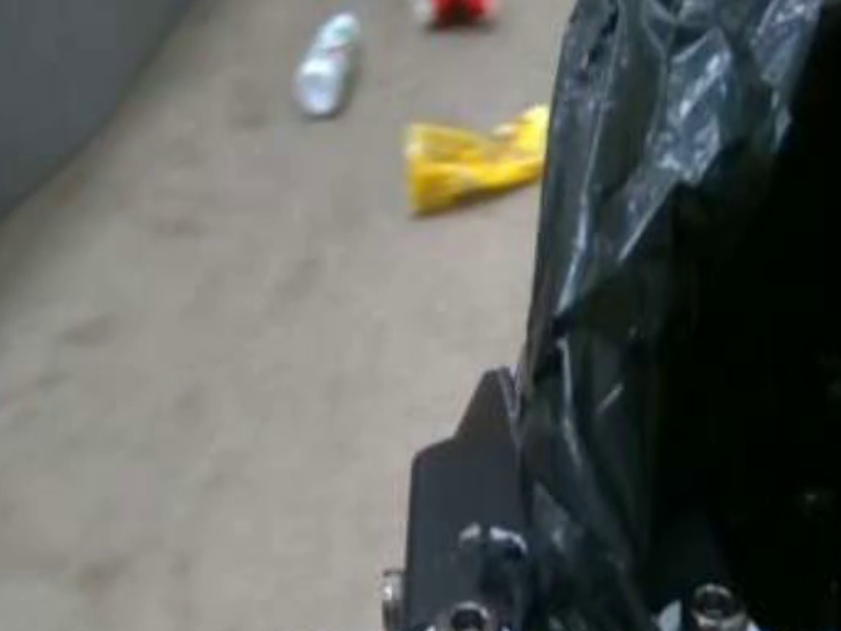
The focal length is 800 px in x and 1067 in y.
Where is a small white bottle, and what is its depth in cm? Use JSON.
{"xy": [325, 79], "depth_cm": 88.3}
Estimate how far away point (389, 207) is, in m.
0.797
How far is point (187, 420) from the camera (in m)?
0.641
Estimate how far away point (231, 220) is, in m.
0.803
